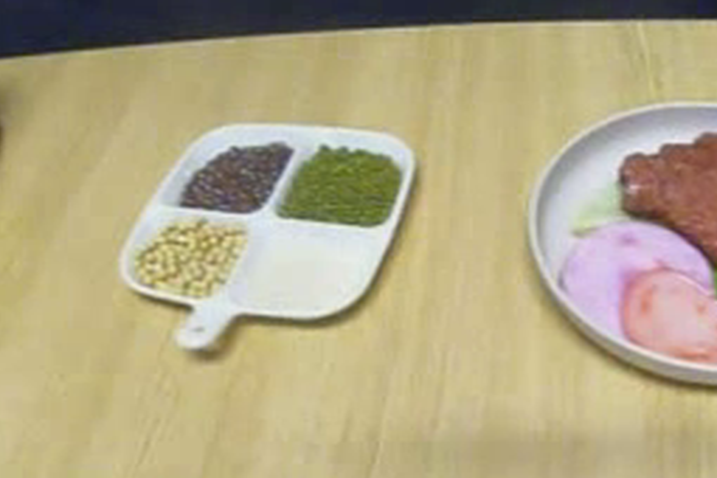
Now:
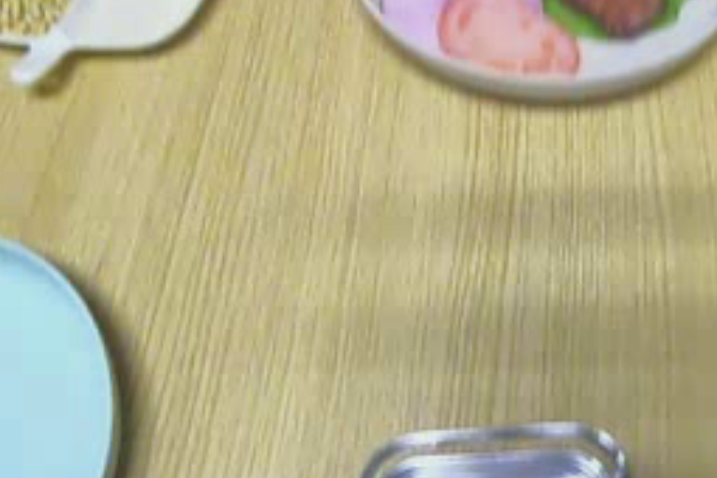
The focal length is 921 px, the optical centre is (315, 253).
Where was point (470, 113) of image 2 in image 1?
[652, 399]
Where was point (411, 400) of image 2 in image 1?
out of view
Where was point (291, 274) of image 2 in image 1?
out of view
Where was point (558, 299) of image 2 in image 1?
out of view
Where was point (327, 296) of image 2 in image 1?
out of view
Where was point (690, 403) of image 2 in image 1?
out of view
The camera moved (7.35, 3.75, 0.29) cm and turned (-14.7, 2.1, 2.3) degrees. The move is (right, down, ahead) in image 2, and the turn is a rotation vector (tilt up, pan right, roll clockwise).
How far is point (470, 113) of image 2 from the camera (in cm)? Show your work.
Same point in image 1: (652, 399)
Lens distortion: too large to triangulate
Depth: about 41.7 cm
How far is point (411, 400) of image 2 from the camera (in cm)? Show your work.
Same point in image 1: out of view, so can't triangulate
Depth: about 35.2 cm
